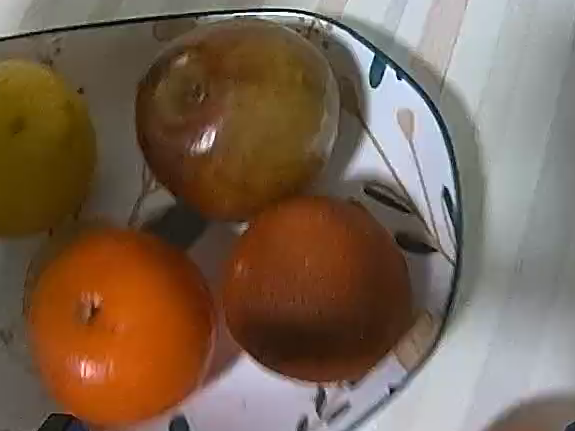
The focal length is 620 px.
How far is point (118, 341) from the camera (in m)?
0.17
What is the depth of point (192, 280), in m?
0.18
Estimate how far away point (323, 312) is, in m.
0.16
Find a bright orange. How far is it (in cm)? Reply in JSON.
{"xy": [119, 310], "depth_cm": 17.1}
